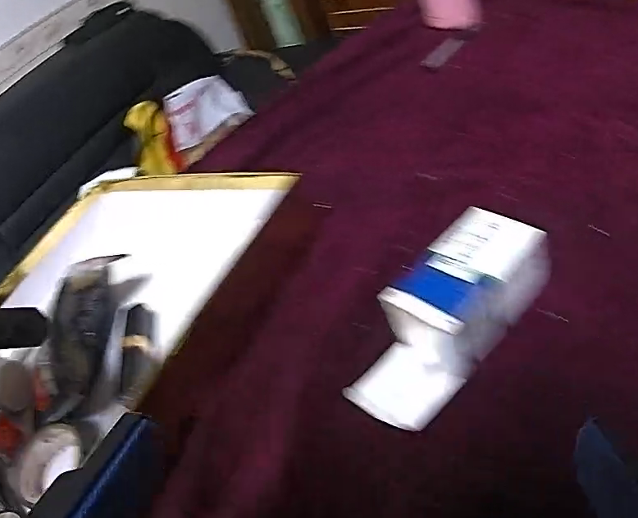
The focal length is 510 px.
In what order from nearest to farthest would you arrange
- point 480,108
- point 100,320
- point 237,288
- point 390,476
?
point 390,476 → point 237,288 → point 100,320 → point 480,108

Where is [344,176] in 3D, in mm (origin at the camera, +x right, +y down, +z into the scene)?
(19, -64, 386)

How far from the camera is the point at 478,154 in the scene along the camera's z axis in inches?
13.85

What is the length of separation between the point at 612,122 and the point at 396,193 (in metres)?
0.181

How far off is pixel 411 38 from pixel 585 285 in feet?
1.473

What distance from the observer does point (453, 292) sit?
0.218 m

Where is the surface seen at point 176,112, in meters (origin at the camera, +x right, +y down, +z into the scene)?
(-0.353, -0.357, 1.165)

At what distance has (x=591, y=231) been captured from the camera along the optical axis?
0.851 ft

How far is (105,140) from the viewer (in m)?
1.195

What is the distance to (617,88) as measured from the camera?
1.190 feet

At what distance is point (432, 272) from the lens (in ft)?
0.761

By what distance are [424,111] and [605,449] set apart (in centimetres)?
38.3

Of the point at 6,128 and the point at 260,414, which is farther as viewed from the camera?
the point at 6,128

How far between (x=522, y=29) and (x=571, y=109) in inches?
8.21

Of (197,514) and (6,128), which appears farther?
(6,128)

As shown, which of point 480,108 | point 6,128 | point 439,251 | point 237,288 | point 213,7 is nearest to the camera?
point 439,251

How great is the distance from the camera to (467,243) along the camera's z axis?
0.237 m

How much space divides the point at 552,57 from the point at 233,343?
16.07 inches

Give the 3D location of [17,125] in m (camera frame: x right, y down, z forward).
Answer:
(-0.758, -0.332, 1.064)

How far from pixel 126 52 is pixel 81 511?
4.710ft

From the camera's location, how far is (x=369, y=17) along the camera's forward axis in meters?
1.312

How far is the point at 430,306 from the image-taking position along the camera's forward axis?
0.217 meters
